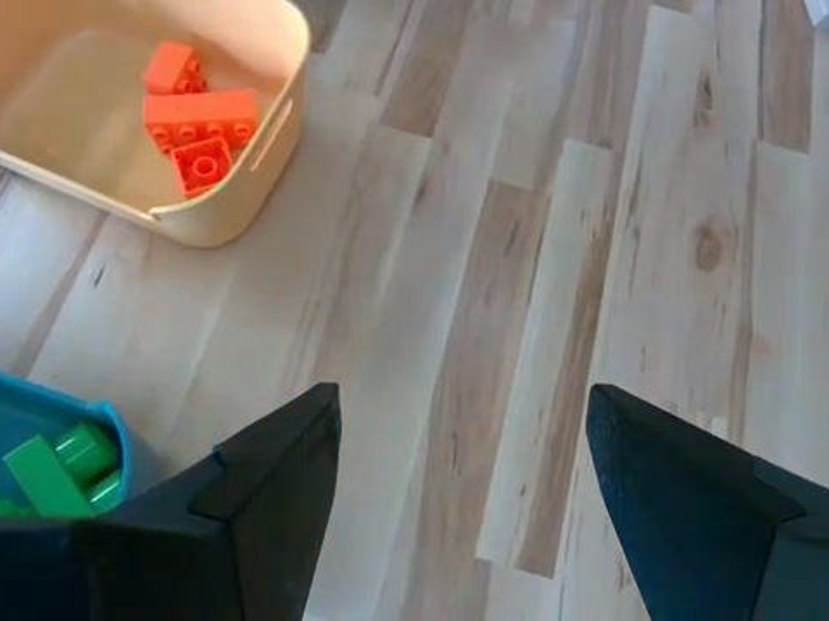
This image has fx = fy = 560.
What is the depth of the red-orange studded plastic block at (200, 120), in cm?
33.6
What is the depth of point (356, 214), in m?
0.359
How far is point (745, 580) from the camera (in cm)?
6.5
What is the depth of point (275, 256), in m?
0.345
